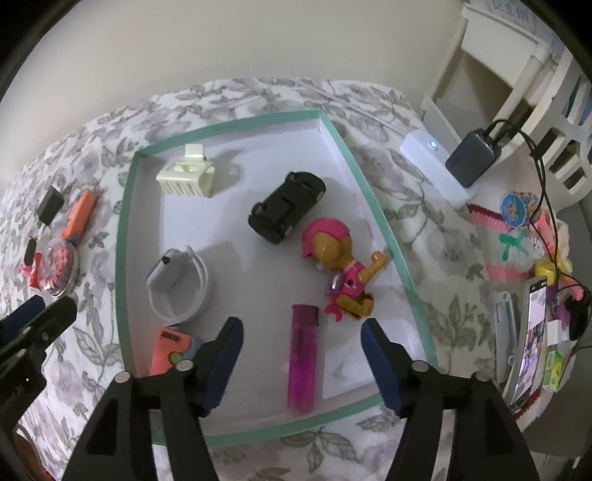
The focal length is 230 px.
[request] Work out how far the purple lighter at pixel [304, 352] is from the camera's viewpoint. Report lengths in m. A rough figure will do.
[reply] Somewhere near 0.16 m.
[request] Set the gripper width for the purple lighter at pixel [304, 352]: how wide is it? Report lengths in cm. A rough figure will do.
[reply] Roughly 2 cm.
